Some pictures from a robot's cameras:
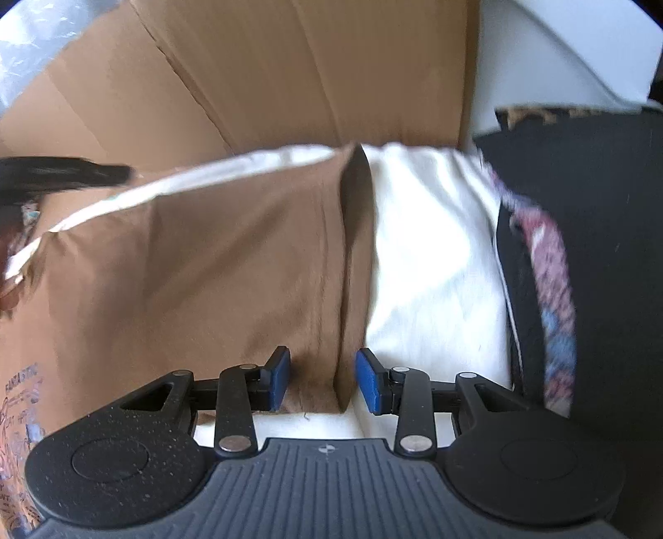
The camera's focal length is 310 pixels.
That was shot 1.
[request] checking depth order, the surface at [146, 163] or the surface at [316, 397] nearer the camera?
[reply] The surface at [316, 397] is closer to the camera.
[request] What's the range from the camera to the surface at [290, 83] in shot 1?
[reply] That's 7.8in.
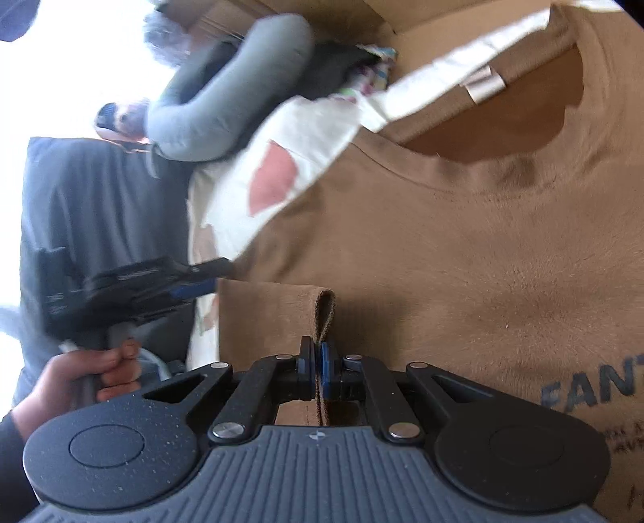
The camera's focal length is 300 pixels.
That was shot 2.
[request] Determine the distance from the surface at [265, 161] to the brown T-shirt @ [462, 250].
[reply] Somewhere around 8.0in.
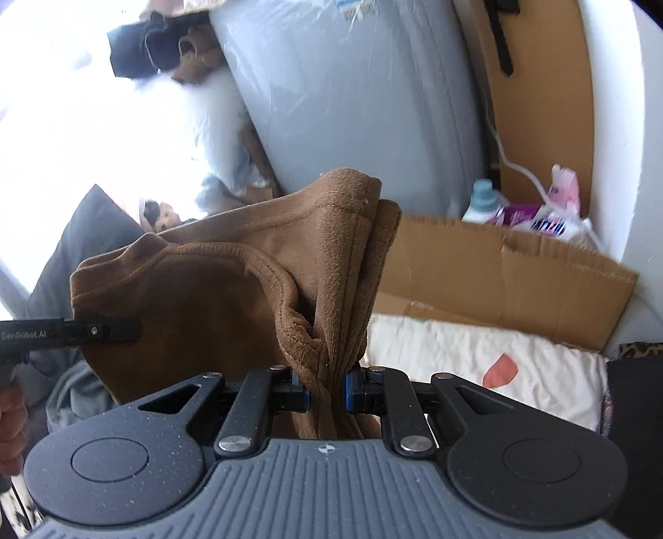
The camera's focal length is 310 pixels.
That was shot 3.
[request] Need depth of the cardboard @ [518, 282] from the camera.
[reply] I'd say 17.0in.
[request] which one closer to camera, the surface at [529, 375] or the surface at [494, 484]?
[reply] Looks like the surface at [494, 484].
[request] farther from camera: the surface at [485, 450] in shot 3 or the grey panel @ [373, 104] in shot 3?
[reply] The grey panel @ [373, 104] in shot 3 is further away.
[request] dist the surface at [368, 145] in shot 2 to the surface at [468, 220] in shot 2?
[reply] The distance is about 4.0in.
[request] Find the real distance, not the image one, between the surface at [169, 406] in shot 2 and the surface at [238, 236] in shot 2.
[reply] 10.1in or so.
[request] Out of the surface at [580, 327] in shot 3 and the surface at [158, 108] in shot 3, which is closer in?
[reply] The surface at [580, 327] in shot 3 is nearer.
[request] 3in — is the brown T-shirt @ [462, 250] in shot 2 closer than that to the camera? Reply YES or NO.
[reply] NO
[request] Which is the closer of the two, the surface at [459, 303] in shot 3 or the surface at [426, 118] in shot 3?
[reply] It looks like the surface at [426, 118] in shot 3 is nearer.
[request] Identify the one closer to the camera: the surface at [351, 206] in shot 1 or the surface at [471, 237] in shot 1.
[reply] The surface at [471, 237] in shot 1 is the nearer one.
